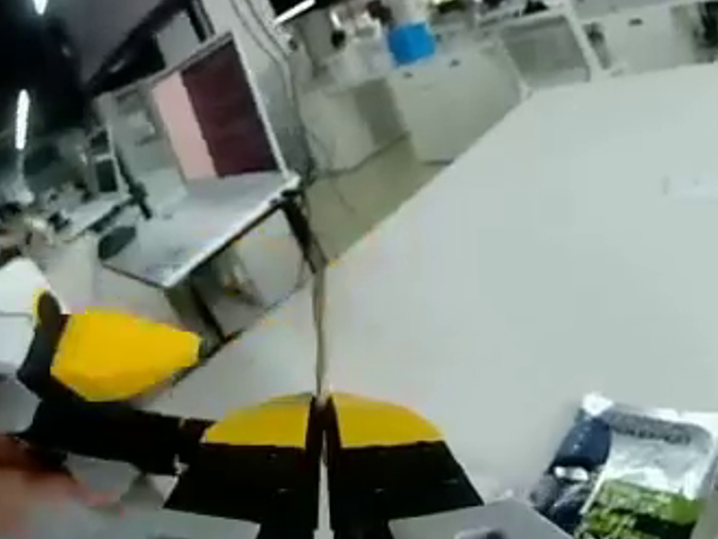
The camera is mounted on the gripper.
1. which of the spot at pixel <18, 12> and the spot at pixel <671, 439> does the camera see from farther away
the spot at pixel <18, 12>
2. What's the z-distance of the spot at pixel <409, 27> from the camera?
2.84 meters
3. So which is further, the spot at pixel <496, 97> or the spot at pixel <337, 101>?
the spot at pixel <337, 101>
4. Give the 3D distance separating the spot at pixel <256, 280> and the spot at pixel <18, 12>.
2.94 meters
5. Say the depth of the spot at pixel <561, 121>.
0.85 meters
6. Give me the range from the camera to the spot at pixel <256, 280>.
2.21 meters
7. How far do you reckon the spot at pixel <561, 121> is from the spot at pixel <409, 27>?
2.40 meters
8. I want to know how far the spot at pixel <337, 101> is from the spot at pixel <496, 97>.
1.44 meters
